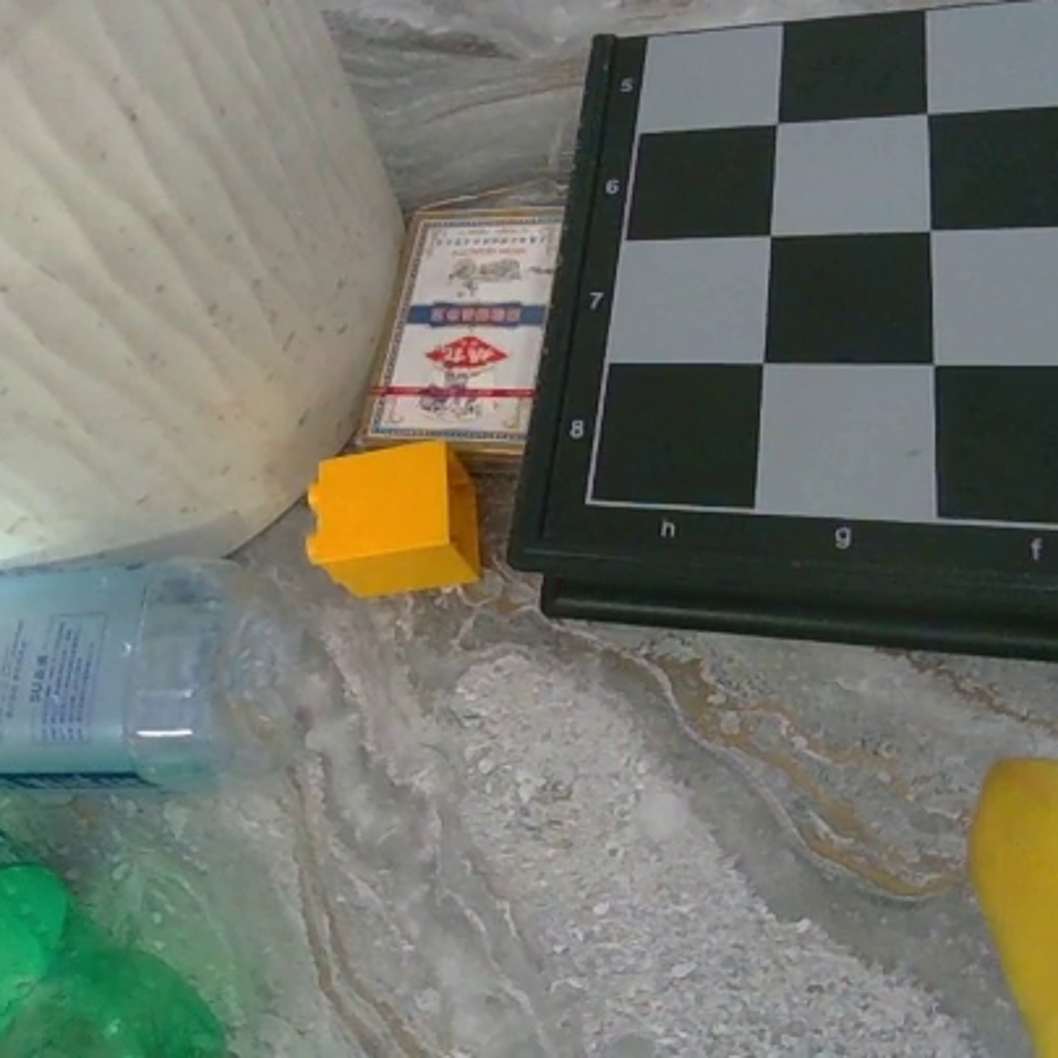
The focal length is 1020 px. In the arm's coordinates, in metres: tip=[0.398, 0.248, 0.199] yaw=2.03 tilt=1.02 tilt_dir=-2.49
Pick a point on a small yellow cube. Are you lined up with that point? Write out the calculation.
Small yellow cube: pixel (395, 515)
Going straight down, the gripper lands at: (704, 953)
Gap right in the picture: about -0.064 m
Gap up in the picture: about 0.107 m
Picture right, in the arm's axes = (cos(yaw), sin(yaw)) = (cos(2.03), sin(2.03)) = (-0.443, 0.896)
Picture up, in the arm's axes = (-sin(yaw), cos(yaw)) = (-0.896, -0.443)
Move = gap right * picture right + gap up * picture up = -0.064 * (-0.443, 0.896) + 0.107 * (-0.896, -0.443) = (-0.068, -0.105) m
Goal = tip + move = (0.398, 0.248) + (-0.068, -0.105) = (0.330, 0.143) m
Distance to move = sqrt((-0.068)^2 + (-0.105)^2) = 0.125 m
Lined up (within 0.02 m)? 0.125 >= 0.02, so no
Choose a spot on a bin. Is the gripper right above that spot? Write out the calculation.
Bin: pixel (16, 272)
Going straight down, the gripper lands at: (704, 953)
Gap right in the picture: about -0.103 m
Gap up in the picture: about 0.117 m
Picture right, in the arm's axes = (cos(yaw), sin(yaw)) = (cos(2.03), sin(2.03)) = (-0.443, 0.896)
Picture up, in the arm's axes = (-sin(yaw), cos(yaw)) = (-0.896, -0.443)
Move = gap right * picture right + gap up * picture up = -0.103 * (-0.443, 0.896) + 0.117 * (-0.896, -0.443) = (-0.059, -0.144) m
Goal = tip + move = (0.398, 0.248) + (-0.059, -0.144) = (0.339, 0.104) m
Distance to move = sqrt((-0.059)^2 + (-0.144)^2) = 0.156 m
Lined up (within 0.02 m)? 0.156 >= 0.02, so no
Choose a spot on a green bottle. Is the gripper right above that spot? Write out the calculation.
Green bottle: pixel (40, 980)
Going straight down, the gripper lands at: (704, 953)
Gap right in the picture: about -0.145 m
Gap up in the picture: about -0.004 m
Picture right, in the arm's axes = (cos(yaw), sin(yaw)) = (cos(2.03), sin(2.03)) = (-0.443, 0.896)
Picture up, in the arm's axes = (-sin(yaw), cos(yaw)) = (-0.896, -0.443)
Move = gap right * picture right + gap up * picture up = -0.145 * (-0.443, 0.896) + (-0.004) * (-0.896, -0.443) = (0.068, -0.128) m
Goal = tip + move = (0.398, 0.248) + (0.068, -0.128) = (0.466, 0.120) m
Distance to move = sqrt(0.068^2 + (-0.128)^2) = 0.145 m
Lined up (within 0.02 m)? 0.145 >= 0.02, so no
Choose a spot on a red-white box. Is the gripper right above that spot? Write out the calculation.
Red-white box: pixel (474, 322)
Going straight down, the gripper lands at: (704, 953)
Gap right in the picture: about -0.044 m
Gap up in the picture: about 0.176 m
Picture right, in the arm's axes = (cos(yaw), sin(yaw)) = (cos(2.03), sin(2.03)) = (-0.443, 0.896)
Picture up, in the arm's axes = (-sin(yaw), cos(yaw)) = (-0.896, -0.443)
Move = gap right * picture right + gap up * picture up = -0.044 * (-0.443, 0.896) + 0.176 * (-0.896, -0.443) = (-0.138, -0.117) m
Goal = tip + move = (0.398, 0.248) + (-0.138, -0.117) = (0.260, 0.131) m
Distance to move = sqrt((-0.138)^2 + (-0.117)^2) = 0.181 m
Lined up (within 0.02 m)? 0.181 >= 0.02, so no
